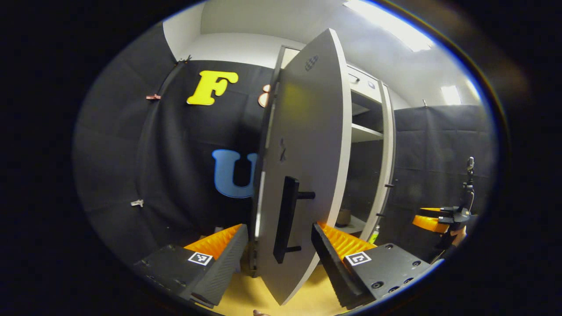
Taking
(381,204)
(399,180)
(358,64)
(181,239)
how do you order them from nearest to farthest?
(381,204) → (399,180) → (181,239) → (358,64)

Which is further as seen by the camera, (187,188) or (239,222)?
(239,222)

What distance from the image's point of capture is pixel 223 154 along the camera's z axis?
2.682ft

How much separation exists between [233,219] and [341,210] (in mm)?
688

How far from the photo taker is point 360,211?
22.17 inches

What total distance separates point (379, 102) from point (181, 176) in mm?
1146

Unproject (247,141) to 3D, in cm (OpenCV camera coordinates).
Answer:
(-21.3, -13.4, 88.2)

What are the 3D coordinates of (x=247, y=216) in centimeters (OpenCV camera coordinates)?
(-22.1, 43.8, 86.7)

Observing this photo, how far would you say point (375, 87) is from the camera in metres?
0.468

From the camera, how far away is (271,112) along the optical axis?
0.400m

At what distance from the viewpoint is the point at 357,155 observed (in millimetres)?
673

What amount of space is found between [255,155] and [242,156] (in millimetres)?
85

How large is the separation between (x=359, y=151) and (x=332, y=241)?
2.251 feet

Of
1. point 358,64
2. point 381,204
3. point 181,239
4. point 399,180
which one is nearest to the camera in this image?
point 381,204

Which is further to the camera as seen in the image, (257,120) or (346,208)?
(257,120)

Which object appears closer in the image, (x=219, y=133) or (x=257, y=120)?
(x=219, y=133)

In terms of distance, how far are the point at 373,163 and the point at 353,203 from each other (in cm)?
26.2

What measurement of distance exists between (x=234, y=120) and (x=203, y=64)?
0.652 metres

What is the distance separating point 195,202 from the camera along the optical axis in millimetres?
724

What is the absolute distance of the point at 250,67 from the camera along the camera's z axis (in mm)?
884

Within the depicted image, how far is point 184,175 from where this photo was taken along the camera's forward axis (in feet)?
2.303

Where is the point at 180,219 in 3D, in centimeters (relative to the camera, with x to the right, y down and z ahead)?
(-65.3, 44.3, 66.4)

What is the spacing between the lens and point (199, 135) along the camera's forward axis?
749 millimetres
